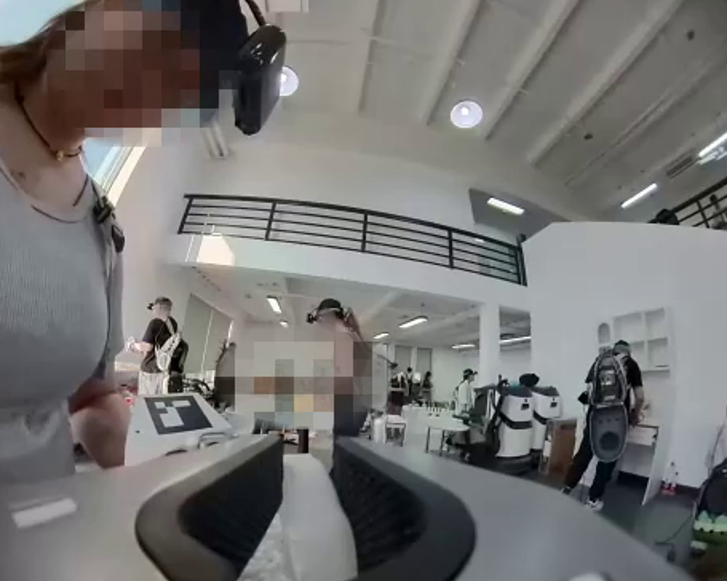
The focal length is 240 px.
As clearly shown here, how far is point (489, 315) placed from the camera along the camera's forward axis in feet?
12.40

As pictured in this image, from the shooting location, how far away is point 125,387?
5.771ft

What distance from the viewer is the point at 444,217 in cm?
441.1

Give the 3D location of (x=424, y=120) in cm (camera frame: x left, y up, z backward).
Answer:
(-138.3, 355.1, -466.5)

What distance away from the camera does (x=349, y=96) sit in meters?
4.07

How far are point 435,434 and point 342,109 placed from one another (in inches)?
248.14

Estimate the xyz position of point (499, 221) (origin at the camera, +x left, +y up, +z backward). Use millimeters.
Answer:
(-3420, 1756, -5855)

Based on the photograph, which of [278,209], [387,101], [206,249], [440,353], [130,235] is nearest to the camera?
[130,235]

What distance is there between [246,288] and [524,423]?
517.0 cm

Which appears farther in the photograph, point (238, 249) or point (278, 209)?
point (278, 209)

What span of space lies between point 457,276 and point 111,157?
522.3 centimetres

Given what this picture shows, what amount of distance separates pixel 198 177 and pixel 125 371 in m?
3.56

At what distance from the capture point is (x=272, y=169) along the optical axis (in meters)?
3.92

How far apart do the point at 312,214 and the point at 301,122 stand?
2222 mm

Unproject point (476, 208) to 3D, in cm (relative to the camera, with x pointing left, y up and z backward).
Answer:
(-277.9, 200.0, -574.7)

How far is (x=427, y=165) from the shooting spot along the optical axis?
467.3 cm

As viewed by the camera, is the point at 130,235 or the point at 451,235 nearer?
the point at 130,235

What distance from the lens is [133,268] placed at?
91.73 inches

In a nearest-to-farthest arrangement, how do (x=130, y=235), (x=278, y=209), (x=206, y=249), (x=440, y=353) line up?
(x=130, y=235)
(x=206, y=249)
(x=278, y=209)
(x=440, y=353)

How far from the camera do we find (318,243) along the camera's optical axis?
12.043 feet

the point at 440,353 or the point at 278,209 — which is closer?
the point at 278,209

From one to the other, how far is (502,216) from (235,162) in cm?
617.9

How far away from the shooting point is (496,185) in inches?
196.32
